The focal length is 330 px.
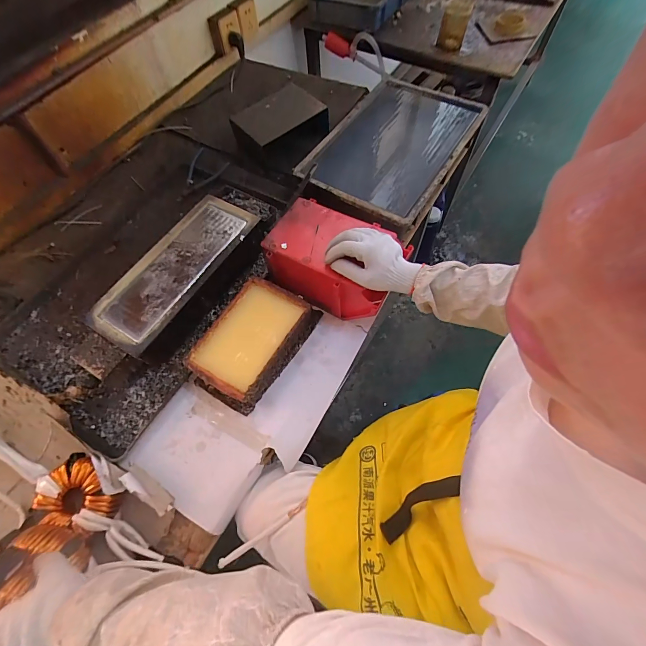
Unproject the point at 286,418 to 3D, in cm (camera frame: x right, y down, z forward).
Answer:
(-6.3, 16.4, 56.5)

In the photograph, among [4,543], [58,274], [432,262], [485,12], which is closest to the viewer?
[4,543]

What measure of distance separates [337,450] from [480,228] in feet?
4.586

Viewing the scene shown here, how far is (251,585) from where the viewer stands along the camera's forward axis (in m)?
0.275

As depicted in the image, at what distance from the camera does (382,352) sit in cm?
145.8

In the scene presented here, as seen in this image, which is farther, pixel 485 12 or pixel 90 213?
pixel 485 12

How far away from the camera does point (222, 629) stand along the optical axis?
240 millimetres

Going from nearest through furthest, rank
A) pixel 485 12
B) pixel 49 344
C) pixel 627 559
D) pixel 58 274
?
pixel 627 559
pixel 49 344
pixel 58 274
pixel 485 12

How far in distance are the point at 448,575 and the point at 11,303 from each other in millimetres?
955

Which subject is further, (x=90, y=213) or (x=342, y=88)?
(x=342, y=88)

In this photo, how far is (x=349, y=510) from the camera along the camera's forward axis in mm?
483

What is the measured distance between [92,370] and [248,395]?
10.46 inches

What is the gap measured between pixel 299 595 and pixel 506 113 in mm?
2562

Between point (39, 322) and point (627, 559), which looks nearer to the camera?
point (627, 559)

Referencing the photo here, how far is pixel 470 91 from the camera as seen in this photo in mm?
1870

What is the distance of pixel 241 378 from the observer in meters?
0.535

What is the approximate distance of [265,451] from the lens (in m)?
0.540

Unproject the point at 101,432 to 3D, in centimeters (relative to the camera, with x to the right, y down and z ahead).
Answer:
(-37.9, 18.7, 56.5)

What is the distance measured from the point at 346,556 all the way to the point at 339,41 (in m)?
1.669

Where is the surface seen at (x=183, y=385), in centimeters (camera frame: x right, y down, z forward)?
(-24.7, 11.0, 58.6)

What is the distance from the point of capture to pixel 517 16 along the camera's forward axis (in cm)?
119.3

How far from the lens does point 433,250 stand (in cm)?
170.7

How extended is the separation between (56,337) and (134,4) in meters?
0.903
